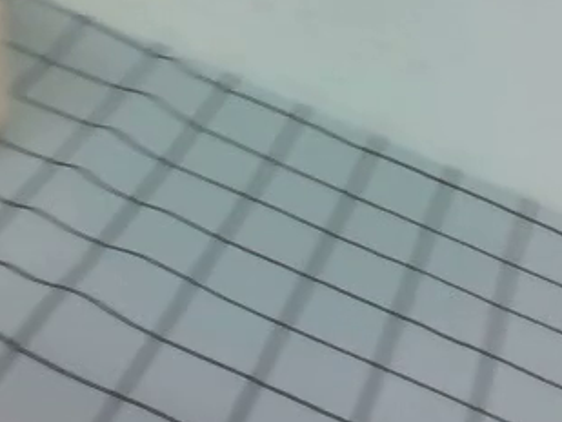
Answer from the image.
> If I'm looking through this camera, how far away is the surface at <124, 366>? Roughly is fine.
47 cm from the camera.
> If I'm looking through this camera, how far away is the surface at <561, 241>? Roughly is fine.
64 cm from the camera.
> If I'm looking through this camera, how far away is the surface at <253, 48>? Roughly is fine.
63 cm from the camera.
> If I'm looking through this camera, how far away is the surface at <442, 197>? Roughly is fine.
63 cm from the camera.
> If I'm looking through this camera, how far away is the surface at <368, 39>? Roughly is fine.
61 cm from the camera.
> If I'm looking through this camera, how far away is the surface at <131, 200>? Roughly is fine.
54 cm from the camera.
